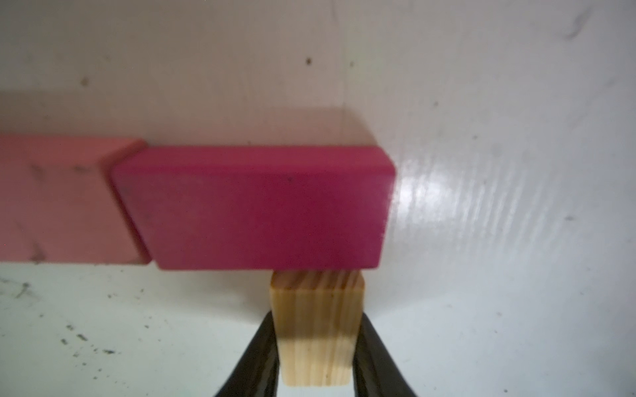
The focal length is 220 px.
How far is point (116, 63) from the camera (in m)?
0.05
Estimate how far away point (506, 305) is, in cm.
9.2
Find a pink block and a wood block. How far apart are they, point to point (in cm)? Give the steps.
Pink block: at (279, 208), depth ≈ 5.0 cm
Wood block: at (316, 299), depth ≈ 6.7 cm
Offset across the image ≈ 2.8 cm
Depth offset = 6.7 - 5.0 = 1.7 cm
Straight-line distance = √(offset across the image² + depth offset²) = √(2.8² + 1.7²) = 3.3 cm
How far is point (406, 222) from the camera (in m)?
0.07
